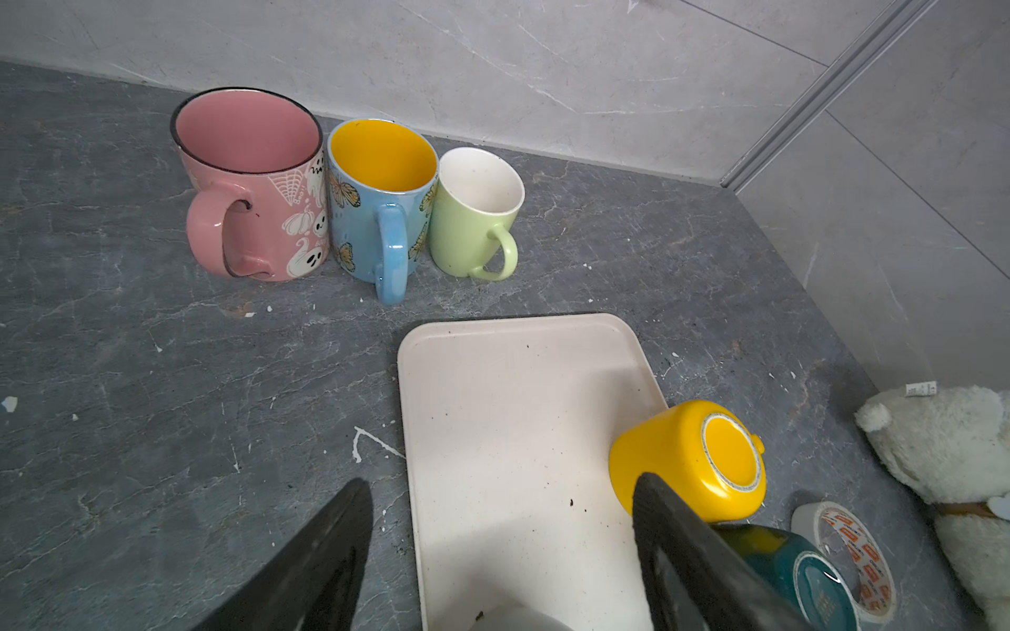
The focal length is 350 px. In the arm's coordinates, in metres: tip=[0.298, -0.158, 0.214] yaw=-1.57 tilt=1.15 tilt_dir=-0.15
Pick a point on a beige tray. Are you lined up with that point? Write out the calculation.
Beige tray: at (521, 395)
Spot straight below the gripper: (407, 560)
Error right in the image ≈ 0.086 m
Error up in the image ≈ 0.122 m
Image right, in the arm's axes = (cos(yaw), sin(yaw)) = (cos(-1.57), sin(-1.57)) = (0.001, -1.000)
Image up, in the arm's axes = (-sin(yaw), cos(yaw)) = (1.000, 0.001)
Move = error right · image right + error up · image up = 0.086 · (0.001, -1.000) + 0.122 · (1.000, 0.001) = (0.122, -0.086) m
Target = tip + move = (0.298, -0.158) + (0.122, -0.086) = (0.420, -0.244) m
Length of the move = √(0.122² + (-0.086)²) = 0.149 m
Lined up (within 0.02 m)? 0.149 ≥ 0.02, so no
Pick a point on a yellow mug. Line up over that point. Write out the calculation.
Yellow mug: at (696, 445)
Spot straight below the gripper: (407, 560)
Error right in the image ≈ 0.183 m
Error up in the image ≈ 0.060 m
Image right, in the arm's axes = (cos(yaw), sin(yaw)) = (cos(-1.57), sin(-1.57)) = (0.001, -1.000)
Image up, in the arm's axes = (-sin(yaw), cos(yaw)) = (1.000, 0.001)
Move = error right · image right + error up · image up = 0.183 · (0.001, -1.000) + 0.060 · (1.000, 0.001) = (0.060, -0.183) m
Target = tip + move = (0.298, -0.158) + (0.060, -0.183) = (0.358, -0.341) m
Length of the move = √(0.060² + (-0.183)²) = 0.193 m
Lined up to begin with (within 0.02 m)? 0.193 ≥ 0.02, so no
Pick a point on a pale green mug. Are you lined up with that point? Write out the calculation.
Pale green mug: at (482, 191)
Spot straight below the gripper: (407, 560)
Error right in the image ≈ 0.021 m
Error up in the image ≈ 0.291 m
Image right, in the arm's axes = (cos(yaw), sin(yaw)) = (cos(-1.57), sin(-1.57)) = (0.001, -1.000)
Image up, in the arm's axes = (-sin(yaw), cos(yaw)) = (1.000, 0.001)
Move = error right · image right + error up · image up = 0.021 · (0.001, -1.000) + 0.291 · (1.000, 0.001) = (0.291, -0.021) m
Target = tip + move = (0.298, -0.158) + (0.291, -0.021) = (0.589, -0.179) m
Length of the move = √(0.291² + (-0.021)²) = 0.292 m
Lined up (within 0.02 m)? 0.292 ≥ 0.02, so no
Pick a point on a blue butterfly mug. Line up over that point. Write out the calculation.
Blue butterfly mug: at (384, 161)
Spot straight below the gripper: (407, 560)
Error right in the image ≈ -0.075 m
Error up in the image ≈ 0.272 m
Image right, in the arm's axes = (cos(yaw), sin(yaw)) = (cos(-1.57), sin(-1.57)) = (0.001, -1.000)
Image up, in the arm's axes = (-sin(yaw), cos(yaw)) = (1.000, 0.001)
Move = error right · image right + error up · image up = -0.075 · (0.001, -1.000) + 0.272 · (1.000, 0.001) = (0.272, 0.075) m
Target = tip + move = (0.298, -0.158) + (0.272, 0.075) = (0.570, -0.083) m
Length of the move = √(0.272² + 0.075²) = 0.282 m
Lined up to begin with (within 0.02 m)? 0.282 ≥ 0.02, so no
